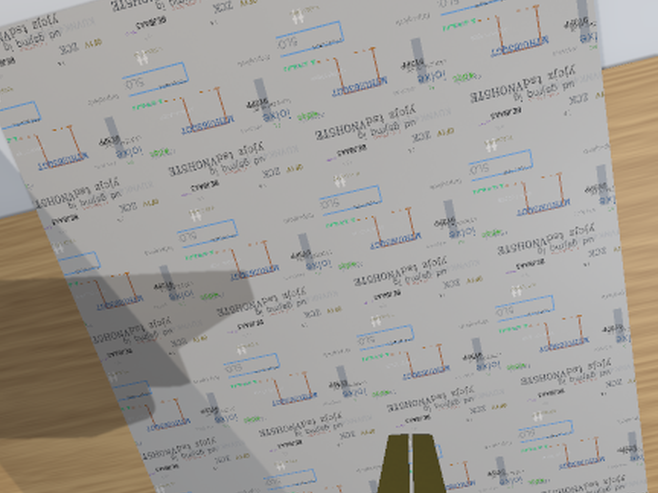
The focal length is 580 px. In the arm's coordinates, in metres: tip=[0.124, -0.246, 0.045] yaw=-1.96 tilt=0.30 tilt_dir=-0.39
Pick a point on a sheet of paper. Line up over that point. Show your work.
Sheet of paper: at (349, 268)
Going straight down, the gripper lands at: (407, 313)
Error right in the image: about -0.022 m
Error up in the image: about 0.018 m
Image right, in the arm's axes = (cos(yaw), sin(yaw)) = (cos(-1.96), sin(-1.96)) = (-0.379, -0.925)
Image up, in the arm's axes = (-sin(yaw), cos(yaw)) = (0.925, -0.379)
Move = error right * image right + error up * image up = -0.022 * (-0.379, -0.925) + 0.018 * (0.925, -0.379) = (0.025, 0.014) m
Target = tip + move = (0.124, -0.246) + (0.025, 0.014) = (0.149, -0.232) m
Length of the move = sqrt(0.025^2 + 0.014^2) = 0.029 m
Lined up to begin with (within 0.02 m)? 0.029 >= 0.02, so no
